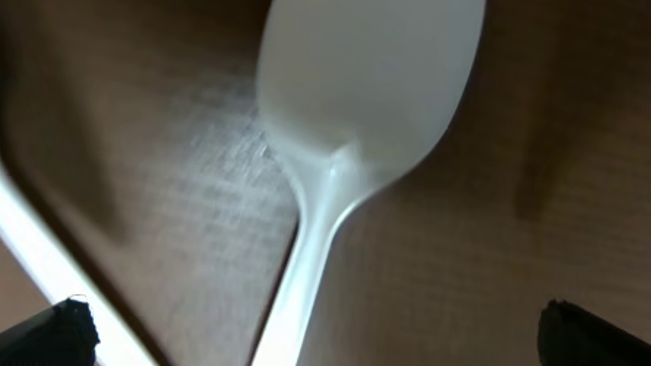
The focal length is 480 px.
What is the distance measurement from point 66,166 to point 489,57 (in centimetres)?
8.7

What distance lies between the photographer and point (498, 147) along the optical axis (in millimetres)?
98

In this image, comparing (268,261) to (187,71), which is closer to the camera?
(187,71)

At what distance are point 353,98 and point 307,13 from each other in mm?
18

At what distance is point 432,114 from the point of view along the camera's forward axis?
9.3 cm

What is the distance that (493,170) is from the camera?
10.1 centimetres

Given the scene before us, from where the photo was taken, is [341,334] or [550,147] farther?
[341,334]

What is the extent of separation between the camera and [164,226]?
106mm

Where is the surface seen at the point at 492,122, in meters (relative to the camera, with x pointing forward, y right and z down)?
(0.095, 0.033, -0.012)

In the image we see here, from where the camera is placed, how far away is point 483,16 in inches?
3.29

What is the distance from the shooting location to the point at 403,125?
0.310ft

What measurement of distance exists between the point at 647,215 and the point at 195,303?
4.27 inches

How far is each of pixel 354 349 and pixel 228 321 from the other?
3.5 cm

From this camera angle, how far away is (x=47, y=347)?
0.268ft

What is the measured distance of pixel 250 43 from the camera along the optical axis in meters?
0.08

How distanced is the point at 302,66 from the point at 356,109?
0.01 meters

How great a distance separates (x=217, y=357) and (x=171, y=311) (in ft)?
0.07

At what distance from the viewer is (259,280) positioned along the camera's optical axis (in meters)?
0.12

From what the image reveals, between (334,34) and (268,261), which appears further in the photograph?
(268,261)

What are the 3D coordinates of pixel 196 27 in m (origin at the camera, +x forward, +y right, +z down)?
(0.082, -0.023, -0.028)

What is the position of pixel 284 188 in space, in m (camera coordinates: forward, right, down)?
(0.101, -0.009, 0.001)
